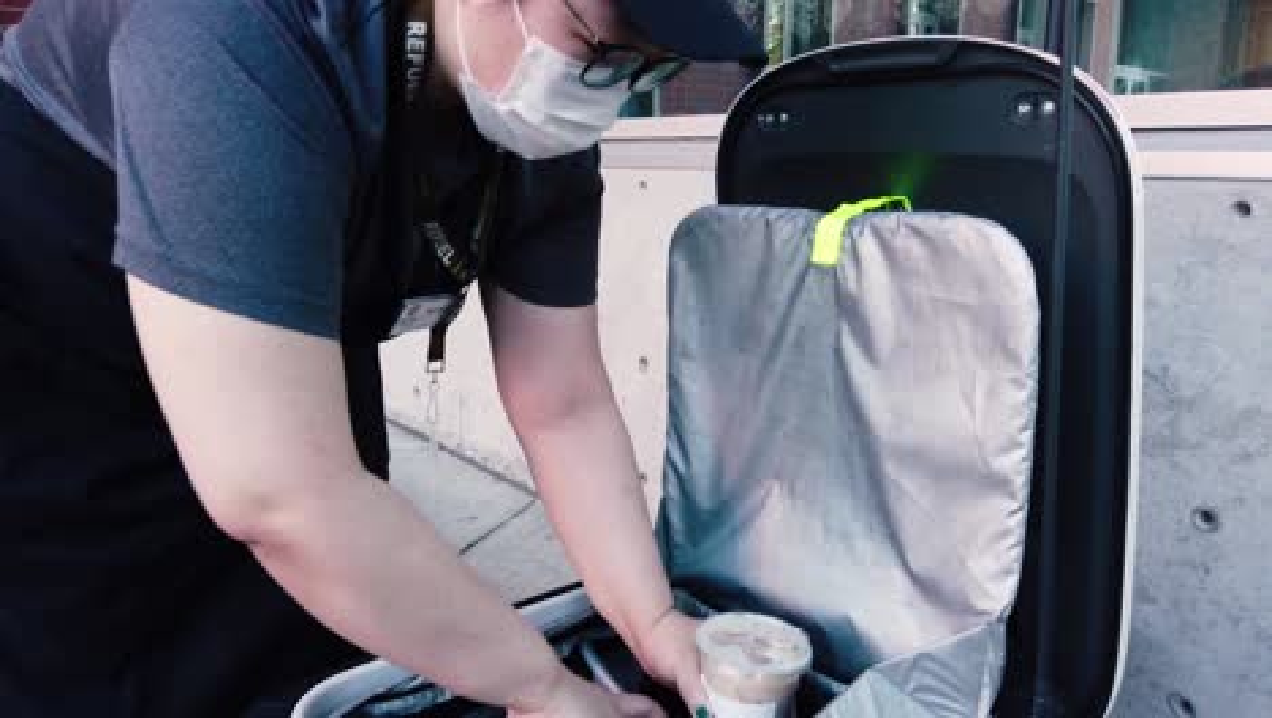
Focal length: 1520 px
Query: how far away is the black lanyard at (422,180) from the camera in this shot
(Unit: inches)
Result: 49.3 inches.
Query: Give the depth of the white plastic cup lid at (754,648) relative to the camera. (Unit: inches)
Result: 50.9 inches.
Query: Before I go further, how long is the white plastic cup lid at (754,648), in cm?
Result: 9.8 centimetres.
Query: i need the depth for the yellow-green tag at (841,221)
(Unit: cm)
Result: 131.7 centimetres.
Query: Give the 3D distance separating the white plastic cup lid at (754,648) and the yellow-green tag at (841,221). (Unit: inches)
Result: 14.7 inches.
